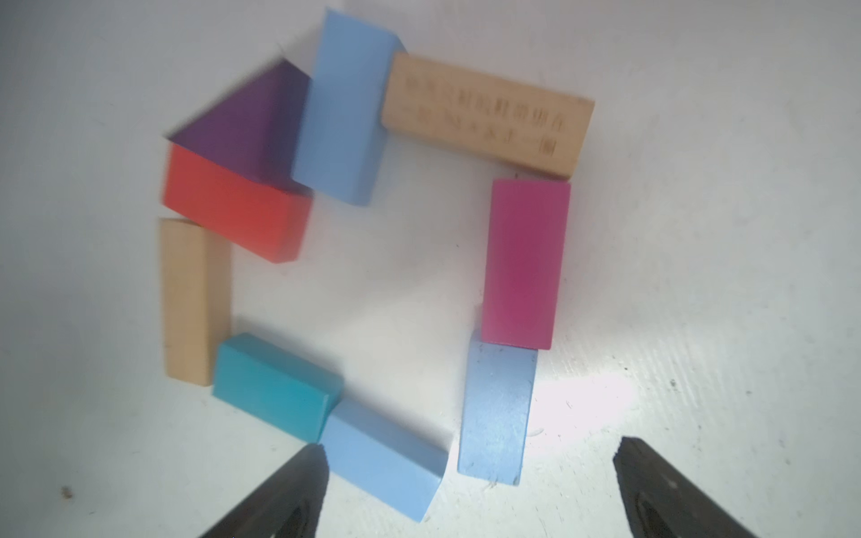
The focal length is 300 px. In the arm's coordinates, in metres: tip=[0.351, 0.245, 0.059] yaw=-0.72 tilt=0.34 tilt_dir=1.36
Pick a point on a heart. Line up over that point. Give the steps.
Heart: at (523, 265)
Where the gripper would land: (460, 389)
Offset right in the image: about 0.023 m
Offset up in the image: about 0.052 m
Image right, in the arm's axes = (cos(yaw), sin(yaw)) = (cos(-0.72), sin(-0.72)) = (0.752, -0.659)
Image up, in the arm's axes = (-sin(yaw), cos(yaw)) = (0.659, 0.752)
Move = offset right * image right + offset up * image up = 0.023 * (0.752, -0.659) + 0.052 * (0.659, 0.752) = (0.052, 0.024) m
Goal = tip + move = (0.351, 0.245) + (0.052, 0.024) = (0.403, 0.269) m
Length of the move = sqrt(0.052^2 + 0.024^2) = 0.057 m
Lined up before moving (within 0.02 m)? 0.057 >= 0.02, so no
